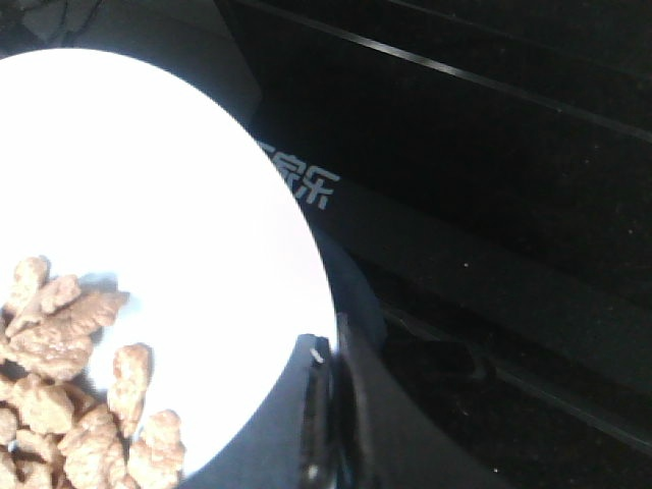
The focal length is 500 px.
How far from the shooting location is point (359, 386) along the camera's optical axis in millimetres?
87

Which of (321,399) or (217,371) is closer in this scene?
(321,399)

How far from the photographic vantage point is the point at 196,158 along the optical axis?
0.115 metres

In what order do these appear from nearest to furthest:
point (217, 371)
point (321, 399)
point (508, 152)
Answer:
1. point (321, 399)
2. point (217, 371)
3. point (508, 152)

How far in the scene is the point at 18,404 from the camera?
0.138 metres

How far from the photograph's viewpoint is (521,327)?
0.171 m

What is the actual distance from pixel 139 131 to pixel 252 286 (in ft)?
0.149

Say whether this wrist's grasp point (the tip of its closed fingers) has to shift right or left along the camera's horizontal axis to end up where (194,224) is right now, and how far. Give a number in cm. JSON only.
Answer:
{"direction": "left", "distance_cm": 3.6}

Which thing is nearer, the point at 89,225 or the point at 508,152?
the point at 89,225

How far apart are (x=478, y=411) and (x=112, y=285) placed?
123 mm

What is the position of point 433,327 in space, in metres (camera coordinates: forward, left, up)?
(0.177, -0.039, -0.033)

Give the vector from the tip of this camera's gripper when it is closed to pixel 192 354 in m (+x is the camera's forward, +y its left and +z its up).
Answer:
(0.022, 0.039, -0.001)

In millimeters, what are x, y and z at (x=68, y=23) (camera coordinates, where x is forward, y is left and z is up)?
(249, 125, 103)

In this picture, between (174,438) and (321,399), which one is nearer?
(321,399)

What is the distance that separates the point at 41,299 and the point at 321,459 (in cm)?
11.1

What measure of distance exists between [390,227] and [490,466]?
8.6 cm

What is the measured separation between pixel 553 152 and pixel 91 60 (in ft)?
0.507

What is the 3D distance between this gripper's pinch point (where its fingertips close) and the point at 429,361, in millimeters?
68

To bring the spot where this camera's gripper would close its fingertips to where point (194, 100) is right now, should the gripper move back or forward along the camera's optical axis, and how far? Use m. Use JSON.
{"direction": "back", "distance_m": 0.018}

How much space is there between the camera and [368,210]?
0.631ft

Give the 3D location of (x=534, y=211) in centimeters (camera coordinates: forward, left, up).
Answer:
(18.0, -7.5, 0.8)

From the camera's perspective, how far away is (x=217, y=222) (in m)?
0.126

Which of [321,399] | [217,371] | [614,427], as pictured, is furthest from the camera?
[614,427]

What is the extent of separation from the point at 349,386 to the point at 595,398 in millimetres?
113

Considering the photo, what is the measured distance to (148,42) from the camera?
0.770 feet

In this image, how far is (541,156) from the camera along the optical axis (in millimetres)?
185

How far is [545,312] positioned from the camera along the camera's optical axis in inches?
6.72
